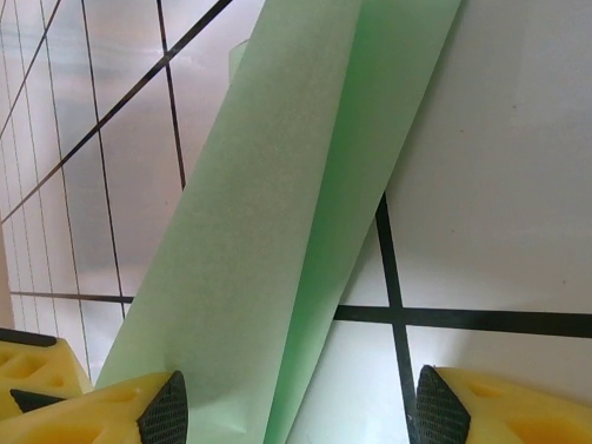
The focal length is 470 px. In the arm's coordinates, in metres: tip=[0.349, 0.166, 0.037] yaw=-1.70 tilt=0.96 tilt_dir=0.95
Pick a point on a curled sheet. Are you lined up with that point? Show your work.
Curled sheet: at (234, 306)
Spot straight below the gripper: (391, 362)
Gap right in the picture ≈ -0.012 m
Gap up in the picture ≈ 0.017 m
Picture right, in the arm's axes = (cos(yaw), sin(yaw)) = (cos(-1.70), sin(-1.70)) = (-0.129, -0.992)
Picture up, in the arm's axes = (-sin(yaw), cos(yaw)) = (0.992, -0.129)
Move = gap right * picture right + gap up * picture up = -0.012 * (-0.129, -0.992) + 0.017 * (0.992, -0.129) = (0.018, 0.010) m
New position = tip + move = (0.349, 0.166) + (0.018, 0.010) = (0.367, 0.176) m
Length of the move = sqrt(0.018^2 + 0.010^2) = 0.021 m
Lined up (within 0.02 m)? 0.021 >= 0.02, so no
